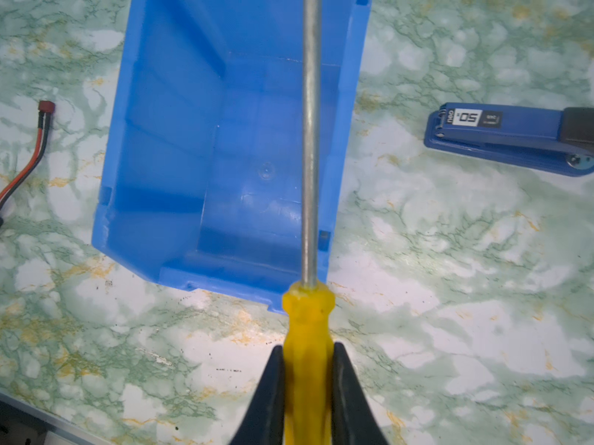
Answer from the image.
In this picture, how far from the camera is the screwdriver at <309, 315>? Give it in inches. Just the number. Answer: 3
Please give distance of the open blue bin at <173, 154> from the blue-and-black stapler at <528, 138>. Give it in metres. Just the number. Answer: 0.29
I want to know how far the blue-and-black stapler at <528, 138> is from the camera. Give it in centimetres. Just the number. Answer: 20
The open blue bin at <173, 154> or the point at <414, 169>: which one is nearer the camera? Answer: open blue bin at <173, 154>
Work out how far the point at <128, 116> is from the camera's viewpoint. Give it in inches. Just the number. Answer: 6
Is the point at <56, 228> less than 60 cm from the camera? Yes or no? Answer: yes
